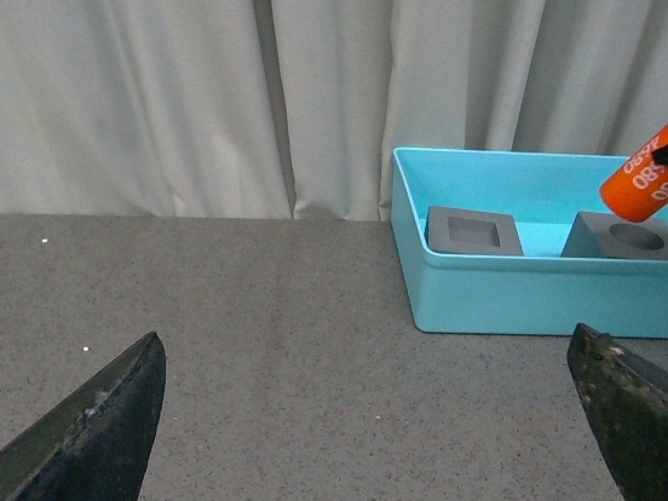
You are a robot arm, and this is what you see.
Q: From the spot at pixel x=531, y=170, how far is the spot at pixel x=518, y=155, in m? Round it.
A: About 0.03 metres.
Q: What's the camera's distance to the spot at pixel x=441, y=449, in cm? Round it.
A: About 38 centimetres.
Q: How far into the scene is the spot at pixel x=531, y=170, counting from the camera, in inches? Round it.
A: About 25 inches.
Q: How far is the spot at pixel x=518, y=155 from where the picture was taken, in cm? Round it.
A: About 63 centimetres.
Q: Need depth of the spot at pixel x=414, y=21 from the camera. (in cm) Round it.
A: About 52 centimetres.
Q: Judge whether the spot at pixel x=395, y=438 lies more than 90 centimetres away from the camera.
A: Nope.
